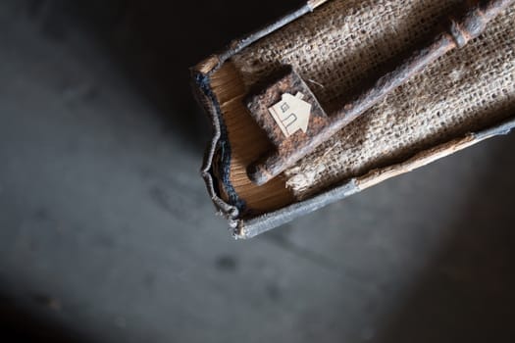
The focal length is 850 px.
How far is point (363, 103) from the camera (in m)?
0.274
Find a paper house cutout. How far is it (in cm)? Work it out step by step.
Position in the image: (291, 114)
Endpoints: (290, 94), (291, 134)
Apparent span = sqrt((291 - 290)**2 + (134 - 94)**2) = 40 px
Actual span ~ 1.3 cm
Depth = focal length * actual span / apparent span = 850 * 1.3 / 40 = 27.6 cm
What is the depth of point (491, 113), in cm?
28.5
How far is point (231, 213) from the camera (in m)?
0.290
